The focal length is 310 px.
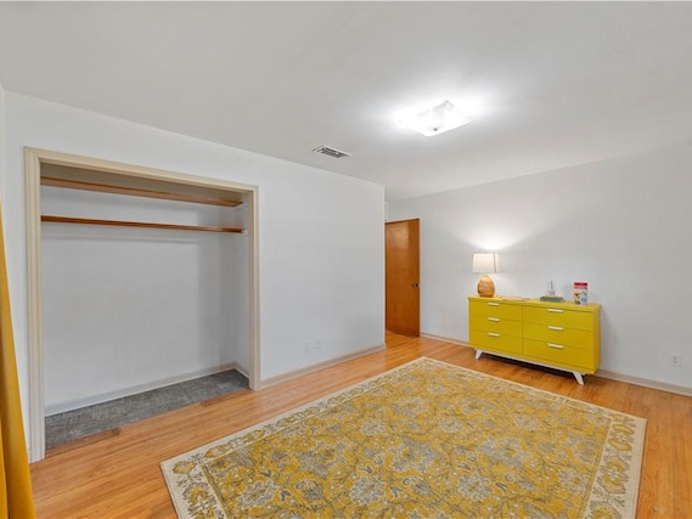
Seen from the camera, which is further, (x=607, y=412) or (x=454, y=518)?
(x=607, y=412)

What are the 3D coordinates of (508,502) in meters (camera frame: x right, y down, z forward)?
(0.88, 1.32, 1.66)

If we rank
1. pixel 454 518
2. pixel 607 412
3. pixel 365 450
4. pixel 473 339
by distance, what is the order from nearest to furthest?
pixel 454 518 → pixel 365 450 → pixel 607 412 → pixel 473 339

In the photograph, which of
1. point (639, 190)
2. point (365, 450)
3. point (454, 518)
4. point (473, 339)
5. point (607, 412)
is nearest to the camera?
point (454, 518)

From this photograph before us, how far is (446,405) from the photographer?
2724mm

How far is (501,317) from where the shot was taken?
12.5ft

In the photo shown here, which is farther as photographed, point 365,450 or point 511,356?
point 511,356

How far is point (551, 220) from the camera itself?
3804 millimetres

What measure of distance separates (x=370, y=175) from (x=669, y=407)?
12.2 ft

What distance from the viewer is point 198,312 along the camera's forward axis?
11.8ft

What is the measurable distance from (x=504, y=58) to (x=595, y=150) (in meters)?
2.18

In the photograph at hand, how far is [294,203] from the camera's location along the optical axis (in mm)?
3460

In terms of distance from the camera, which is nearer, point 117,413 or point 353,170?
point 117,413

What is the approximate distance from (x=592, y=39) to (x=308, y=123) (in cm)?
179

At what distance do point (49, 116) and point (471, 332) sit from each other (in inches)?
182

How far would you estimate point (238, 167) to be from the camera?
302 cm

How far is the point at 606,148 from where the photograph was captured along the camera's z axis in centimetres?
306

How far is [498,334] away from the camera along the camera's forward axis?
3.83 metres

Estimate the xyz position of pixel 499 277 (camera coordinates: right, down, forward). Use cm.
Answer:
(215, 26, 431)

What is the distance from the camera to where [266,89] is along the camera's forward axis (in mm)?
1974

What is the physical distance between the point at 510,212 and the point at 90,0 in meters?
4.40

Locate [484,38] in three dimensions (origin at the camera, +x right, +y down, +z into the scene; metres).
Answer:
(0.68, -1.09, 1.51)

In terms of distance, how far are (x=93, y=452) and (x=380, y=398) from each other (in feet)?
7.25
